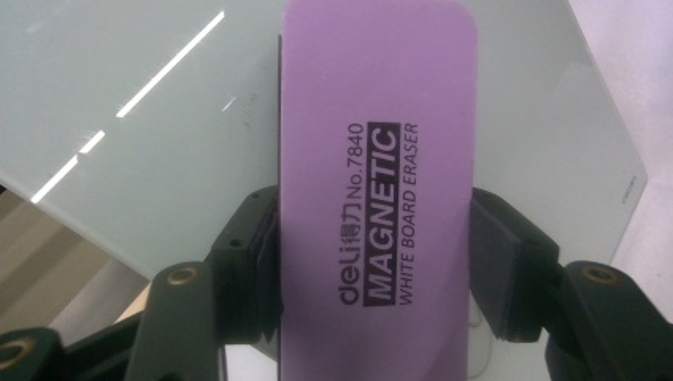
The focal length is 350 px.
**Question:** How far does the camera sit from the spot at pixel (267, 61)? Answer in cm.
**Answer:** Approx. 11.1 cm

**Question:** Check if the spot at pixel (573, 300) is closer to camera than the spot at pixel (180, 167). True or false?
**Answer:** True

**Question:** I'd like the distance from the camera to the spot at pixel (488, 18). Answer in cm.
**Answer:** Approx. 14.8 cm

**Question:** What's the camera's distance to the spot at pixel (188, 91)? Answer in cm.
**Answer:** Approx. 10.0 cm

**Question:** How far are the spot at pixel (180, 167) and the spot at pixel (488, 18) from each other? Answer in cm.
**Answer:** Approx. 13.9 cm

